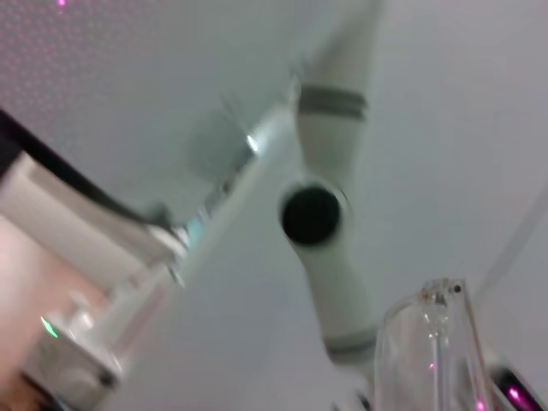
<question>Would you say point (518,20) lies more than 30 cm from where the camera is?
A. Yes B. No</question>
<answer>A</answer>
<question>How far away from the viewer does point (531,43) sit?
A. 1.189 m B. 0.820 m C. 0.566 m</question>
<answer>B</answer>
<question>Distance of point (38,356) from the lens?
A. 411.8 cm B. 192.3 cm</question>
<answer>B</answer>
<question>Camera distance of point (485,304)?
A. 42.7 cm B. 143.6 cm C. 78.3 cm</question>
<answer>C</answer>
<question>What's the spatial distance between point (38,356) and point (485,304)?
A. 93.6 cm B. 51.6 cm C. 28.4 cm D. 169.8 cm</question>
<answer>D</answer>
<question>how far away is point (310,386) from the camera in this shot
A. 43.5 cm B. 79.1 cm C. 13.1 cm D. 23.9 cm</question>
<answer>B</answer>
